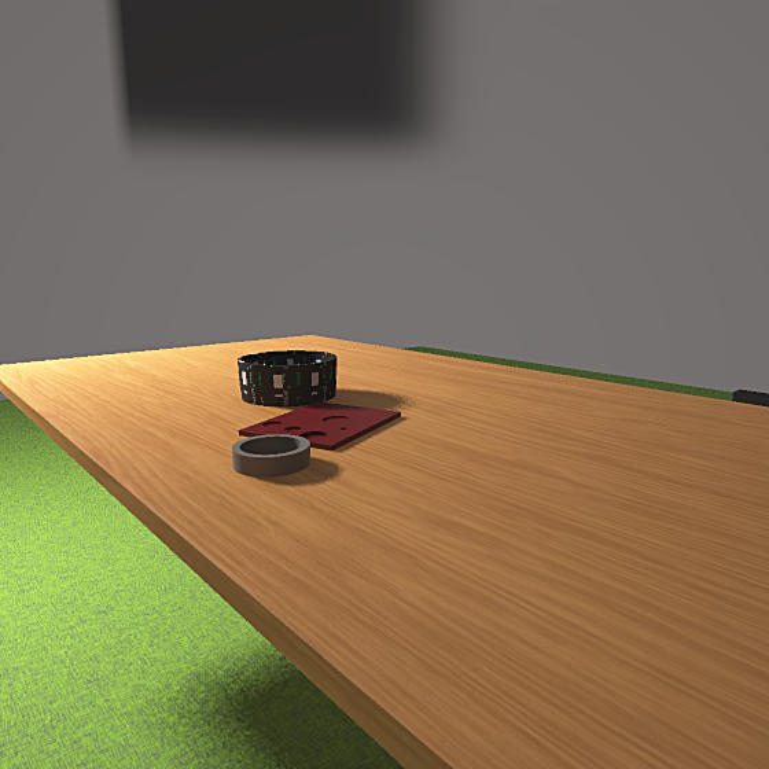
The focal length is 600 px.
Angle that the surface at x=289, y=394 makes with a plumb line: 5°
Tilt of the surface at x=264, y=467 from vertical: 0°
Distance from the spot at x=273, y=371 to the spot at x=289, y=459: 0.343 meters
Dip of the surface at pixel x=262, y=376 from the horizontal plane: 88°
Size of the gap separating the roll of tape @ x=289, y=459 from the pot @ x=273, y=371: 0.249 meters
